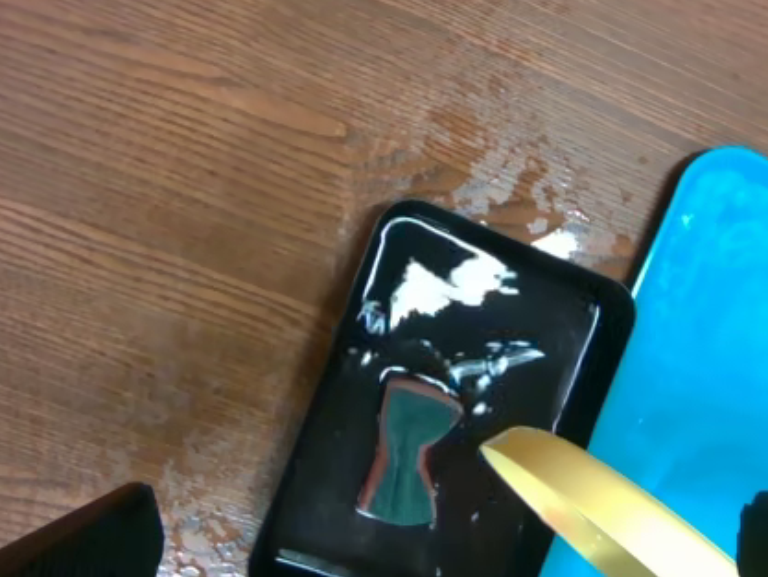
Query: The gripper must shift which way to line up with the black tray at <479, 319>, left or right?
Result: Right, judging by the image.
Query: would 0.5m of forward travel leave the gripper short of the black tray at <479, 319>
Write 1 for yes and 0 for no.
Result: 0
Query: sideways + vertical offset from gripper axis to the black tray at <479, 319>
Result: You'd move 0.020m right and 0.123m down.
